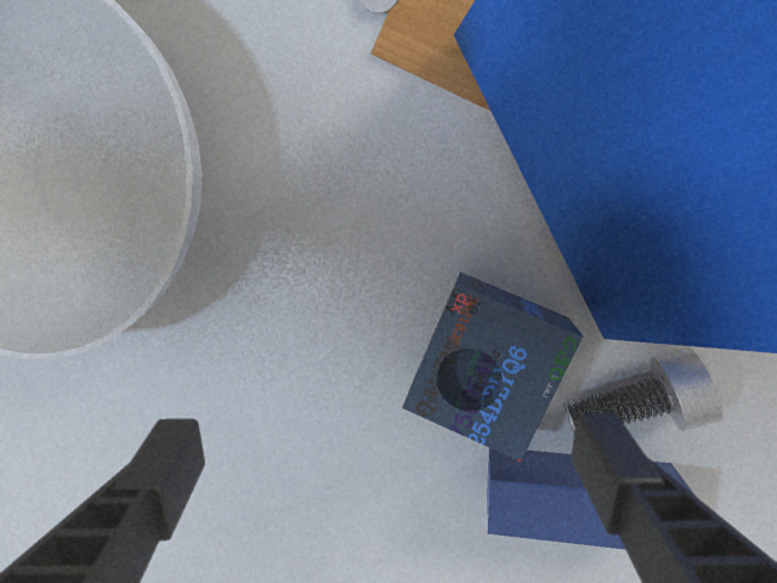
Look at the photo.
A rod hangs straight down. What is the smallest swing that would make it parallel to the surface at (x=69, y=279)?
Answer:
56°
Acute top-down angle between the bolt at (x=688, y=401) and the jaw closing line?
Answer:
21°
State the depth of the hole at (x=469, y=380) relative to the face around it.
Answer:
1.7 cm
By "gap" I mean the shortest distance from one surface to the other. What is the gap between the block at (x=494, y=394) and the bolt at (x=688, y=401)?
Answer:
1.3 cm
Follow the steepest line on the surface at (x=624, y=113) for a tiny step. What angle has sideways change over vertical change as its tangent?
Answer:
24°
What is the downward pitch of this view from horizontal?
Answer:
77°
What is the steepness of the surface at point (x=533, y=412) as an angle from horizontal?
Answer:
0°
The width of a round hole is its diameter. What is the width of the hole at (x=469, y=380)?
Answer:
3.1 cm
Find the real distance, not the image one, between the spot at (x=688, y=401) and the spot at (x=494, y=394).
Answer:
8.8 cm
